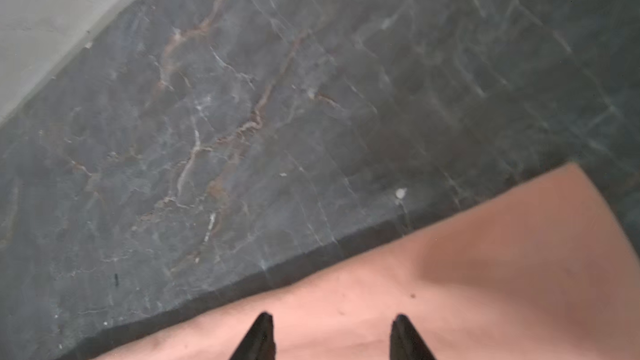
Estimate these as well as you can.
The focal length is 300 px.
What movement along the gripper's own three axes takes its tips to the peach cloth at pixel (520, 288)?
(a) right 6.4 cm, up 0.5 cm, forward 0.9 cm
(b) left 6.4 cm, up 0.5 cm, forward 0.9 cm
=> a
